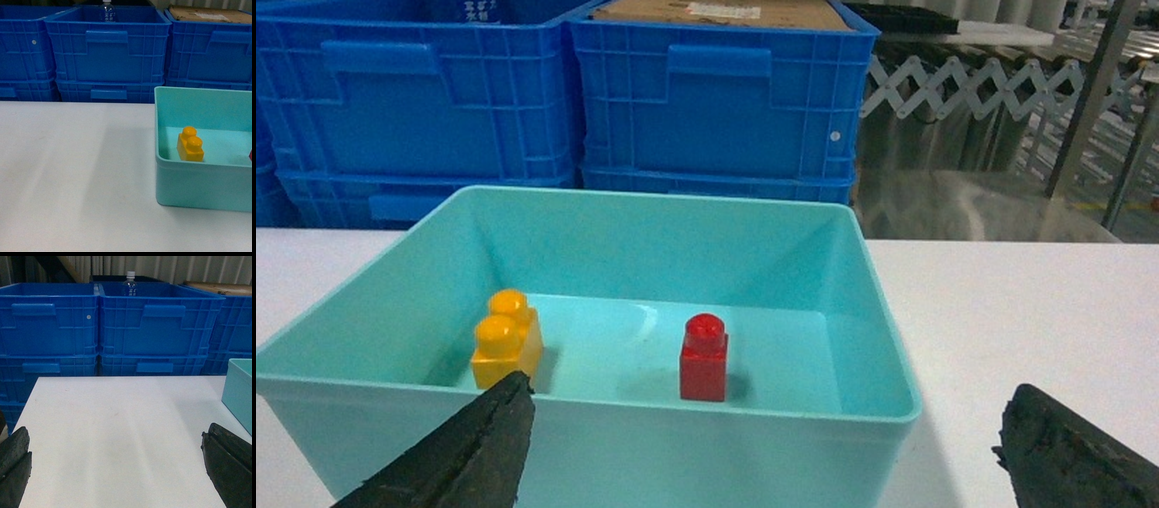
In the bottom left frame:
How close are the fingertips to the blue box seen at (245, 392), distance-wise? 0.41 meters
